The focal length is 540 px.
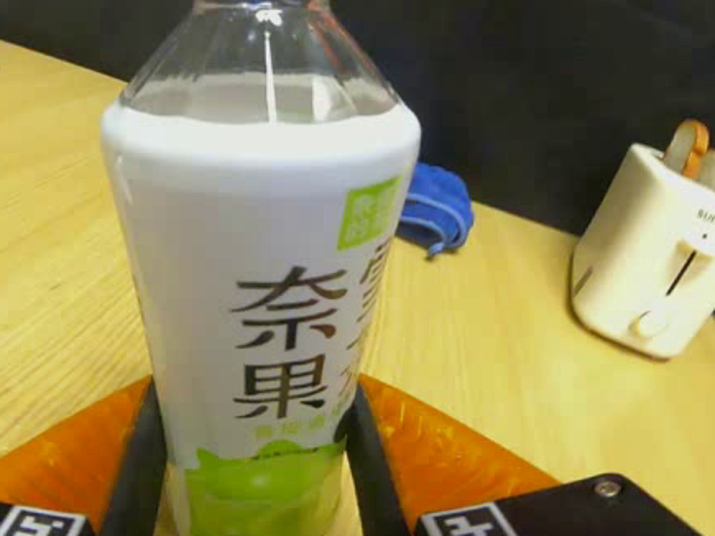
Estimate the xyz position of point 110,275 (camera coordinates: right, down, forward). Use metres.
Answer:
(-0.150, 0.010, 0.300)

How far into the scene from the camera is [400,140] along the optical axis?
8.2cm

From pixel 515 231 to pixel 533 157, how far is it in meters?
0.094

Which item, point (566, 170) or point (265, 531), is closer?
point (265, 531)

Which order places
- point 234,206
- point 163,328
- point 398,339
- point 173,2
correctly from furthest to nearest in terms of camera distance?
point 173,2, point 398,339, point 163,328, point 234,206

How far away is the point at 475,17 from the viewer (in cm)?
46.5

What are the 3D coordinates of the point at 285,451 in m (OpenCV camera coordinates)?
(-0.015, 0.051, 0.119)

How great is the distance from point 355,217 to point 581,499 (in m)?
0.076

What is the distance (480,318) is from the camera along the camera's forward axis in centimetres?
41.4

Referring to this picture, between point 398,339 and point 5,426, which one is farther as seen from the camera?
point 398,339

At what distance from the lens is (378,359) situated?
0.335 meters

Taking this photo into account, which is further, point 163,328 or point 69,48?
point 69,48

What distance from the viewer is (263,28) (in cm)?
7.5

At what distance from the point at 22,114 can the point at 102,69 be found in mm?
187

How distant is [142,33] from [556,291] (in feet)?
1.852

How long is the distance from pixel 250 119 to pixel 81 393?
0.706 feet

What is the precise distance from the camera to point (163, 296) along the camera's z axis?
0.090 meters

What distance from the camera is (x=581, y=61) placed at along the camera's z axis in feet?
1.549

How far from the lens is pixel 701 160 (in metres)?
0.405

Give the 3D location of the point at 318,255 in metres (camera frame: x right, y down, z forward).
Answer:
(-0.006, -0.002, 0.083)

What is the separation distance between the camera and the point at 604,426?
1.099 feet

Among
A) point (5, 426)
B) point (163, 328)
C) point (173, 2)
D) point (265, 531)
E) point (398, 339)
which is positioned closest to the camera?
point (163, 328)
